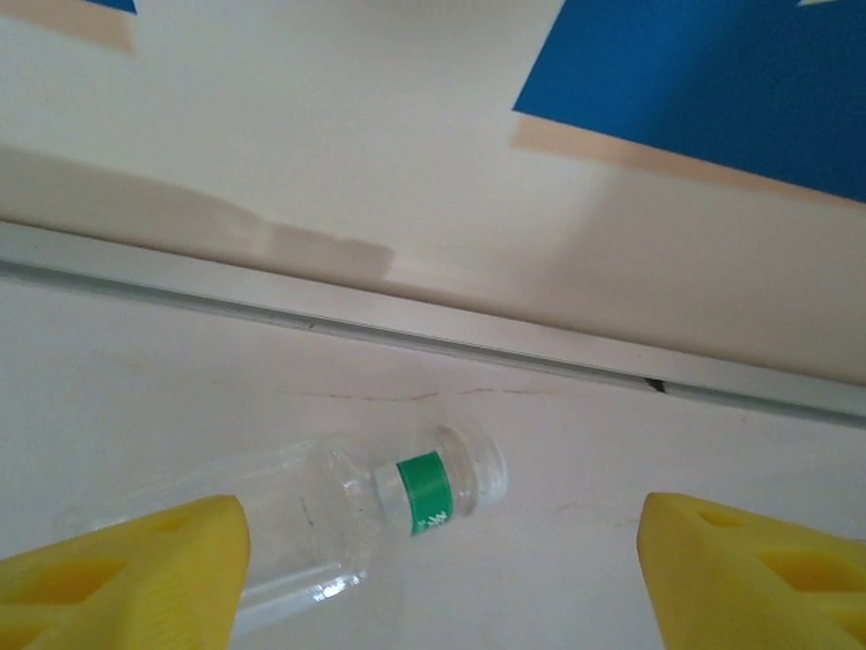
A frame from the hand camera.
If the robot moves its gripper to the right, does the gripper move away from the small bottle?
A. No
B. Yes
B
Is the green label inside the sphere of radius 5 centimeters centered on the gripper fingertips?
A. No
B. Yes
A
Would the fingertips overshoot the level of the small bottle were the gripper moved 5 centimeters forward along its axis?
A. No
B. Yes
A
